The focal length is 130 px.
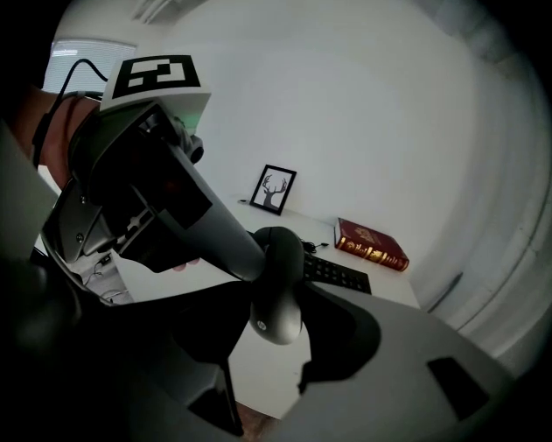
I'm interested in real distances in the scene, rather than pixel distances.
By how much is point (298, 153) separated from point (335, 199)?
0.25 m

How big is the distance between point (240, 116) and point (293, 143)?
32.2 cm

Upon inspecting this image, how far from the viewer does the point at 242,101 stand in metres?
0.51

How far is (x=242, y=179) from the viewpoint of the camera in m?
0.67

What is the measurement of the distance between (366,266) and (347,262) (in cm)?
6.7

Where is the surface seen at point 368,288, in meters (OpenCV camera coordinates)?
(0.212, 0.156, 0.247)

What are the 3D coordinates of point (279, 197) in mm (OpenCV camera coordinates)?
(15, -100, 552)

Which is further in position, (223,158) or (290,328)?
(223,158)

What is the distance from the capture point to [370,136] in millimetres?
384

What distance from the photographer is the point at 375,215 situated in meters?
0.47

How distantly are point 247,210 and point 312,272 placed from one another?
364 mm

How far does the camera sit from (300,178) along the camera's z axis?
554 mm

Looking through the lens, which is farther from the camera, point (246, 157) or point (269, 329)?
point (246, 157)

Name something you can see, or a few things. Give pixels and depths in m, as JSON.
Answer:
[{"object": "mouse", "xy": [276, 298], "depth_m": 0.090}]

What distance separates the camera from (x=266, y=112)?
0.50 m

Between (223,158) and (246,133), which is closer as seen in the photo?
(246,133)

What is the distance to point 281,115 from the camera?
48.4 cm

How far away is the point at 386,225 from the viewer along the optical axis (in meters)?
0.47
